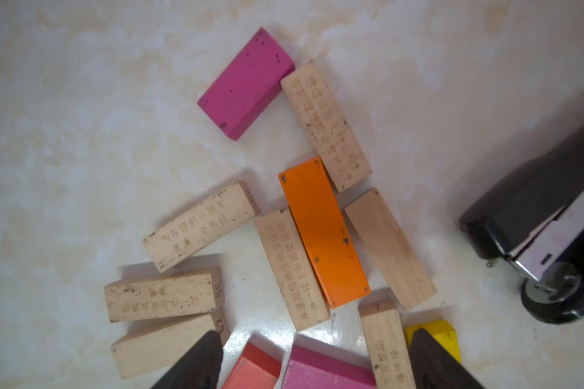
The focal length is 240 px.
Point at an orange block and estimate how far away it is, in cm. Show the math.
Pixel: (304, 180)
Endpoints: (298, 165), (350, 301)
Span in pixels = √((350 − 298)² + (301 − 165)²) = 146 px
Physical span ≈ 8.8 cm
Distance = focal length × physical span / span in pixels = 240 × 8.8 / 146 = 14.5 cm
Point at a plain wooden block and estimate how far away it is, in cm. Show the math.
Pixel: (229, 208)
Endpoints: (150, 256), (251, 195)
Span in pixels = √((251 − 150)² + (256 − 195)²) = 118 px
Physical span ≈ 7.8 cm
Distance = focal length × physical span / span in pixels = 240 × 7.8 / 118 = 15.9 cm
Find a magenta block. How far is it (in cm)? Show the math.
Pixel: (246, 88)
Endpoints: (215, 123), (281, 47)
Span in pixels = √((281 − 215)² + (123 − 47)²) = 101 px
Physical span ≈ 5.9 cm
Distance = focal length × physical span / span in pixels = 240 × 5.9 / 101 = 14.0 cm
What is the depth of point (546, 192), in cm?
13.3
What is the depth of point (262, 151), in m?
0.164
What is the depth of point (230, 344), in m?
0.173
